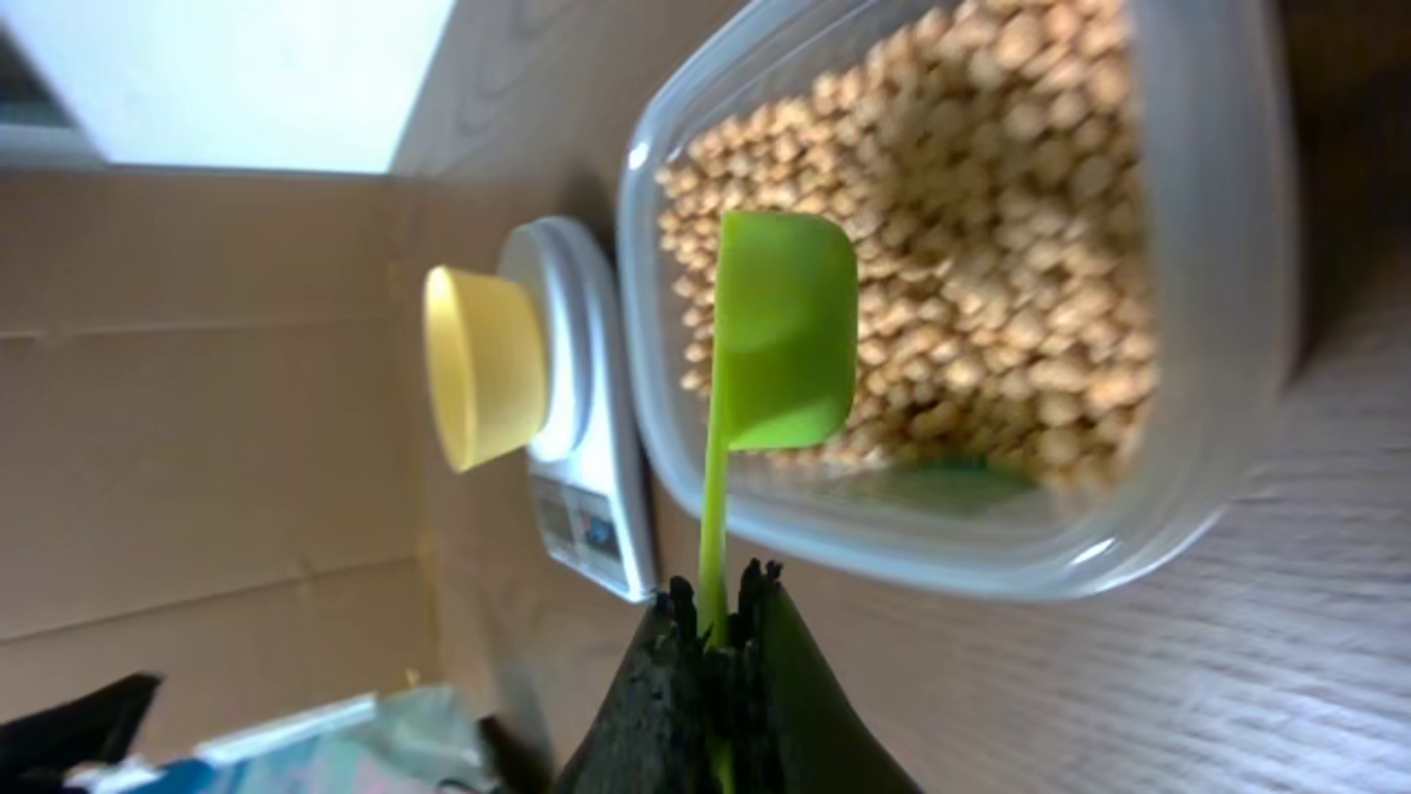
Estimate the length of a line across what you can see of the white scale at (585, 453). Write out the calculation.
True size ≈ 21.6 cm
Opposite edges: (548, 219), (603, 586)
Apparent size = √((603 - 548)² + (586 - 219)²) = 371 px
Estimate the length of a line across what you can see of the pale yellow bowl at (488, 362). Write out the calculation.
True size ≈ 9.9 cm
Opposite edges: (479, 276), (494, 456)
Apparent size = √((494 - 479)² + (456 - 276)²) = 181 px
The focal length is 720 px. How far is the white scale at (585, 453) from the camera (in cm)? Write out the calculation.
Distance = focal length × true size / apparent size = 720 × 21.6 / 371 = 41.9 cm
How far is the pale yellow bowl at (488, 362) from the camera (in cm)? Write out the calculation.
Distance = focal length × true size / apparent size = 720 × 9.9 / 181 = 39.4 cm
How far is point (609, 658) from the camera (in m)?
0.473
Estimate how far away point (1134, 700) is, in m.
0.170
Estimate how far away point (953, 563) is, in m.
0.122
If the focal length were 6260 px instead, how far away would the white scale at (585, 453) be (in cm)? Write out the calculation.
Distance = focal length × true size / apparent size = 6260 × 21.6 / 371 = 364.5 cm
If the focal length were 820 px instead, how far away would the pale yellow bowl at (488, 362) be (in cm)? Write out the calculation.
Distance = focal length × true size / apparent size = 820 × 9.9 / 181 = 44.9 cm
